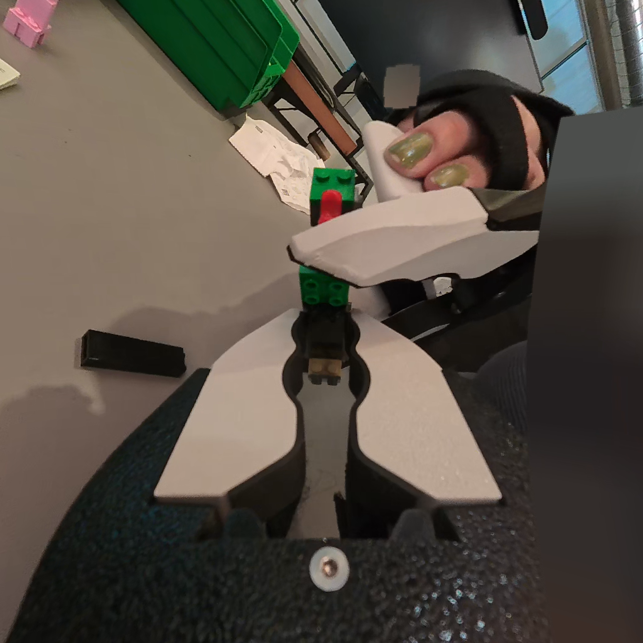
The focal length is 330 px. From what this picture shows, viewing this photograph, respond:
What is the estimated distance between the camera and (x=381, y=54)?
91.70 inches

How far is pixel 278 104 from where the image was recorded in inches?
109.44

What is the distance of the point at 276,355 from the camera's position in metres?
0.100

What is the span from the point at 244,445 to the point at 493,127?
122mm

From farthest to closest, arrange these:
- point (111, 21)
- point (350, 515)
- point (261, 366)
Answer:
point (111, 21) → point (350, 515) → point (261, 366)

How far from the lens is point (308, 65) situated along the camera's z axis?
733 mm

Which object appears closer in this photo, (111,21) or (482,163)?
(482,163)

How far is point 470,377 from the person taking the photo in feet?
1.065

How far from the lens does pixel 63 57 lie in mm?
275

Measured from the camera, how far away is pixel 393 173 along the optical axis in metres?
0.106

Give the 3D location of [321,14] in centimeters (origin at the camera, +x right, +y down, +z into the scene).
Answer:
(0.2, -283.1, 325.3)

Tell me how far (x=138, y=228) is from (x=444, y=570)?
25.6 cm

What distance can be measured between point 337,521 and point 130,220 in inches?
9.82

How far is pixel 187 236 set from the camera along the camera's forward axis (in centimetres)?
27.2

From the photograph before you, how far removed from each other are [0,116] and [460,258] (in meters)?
0.264

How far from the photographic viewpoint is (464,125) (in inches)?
4.35

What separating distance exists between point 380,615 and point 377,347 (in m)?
0.069

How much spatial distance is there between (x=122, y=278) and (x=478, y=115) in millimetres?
196

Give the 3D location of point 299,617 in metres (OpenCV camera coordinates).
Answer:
(-0.003, 0.040, 0.043)

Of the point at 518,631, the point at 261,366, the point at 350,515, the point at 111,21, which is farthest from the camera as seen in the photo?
the point at 111,21

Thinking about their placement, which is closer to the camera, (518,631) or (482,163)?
(518,631)

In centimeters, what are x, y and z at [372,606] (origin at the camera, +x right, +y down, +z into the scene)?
(0.7, 3.9, 4.4)
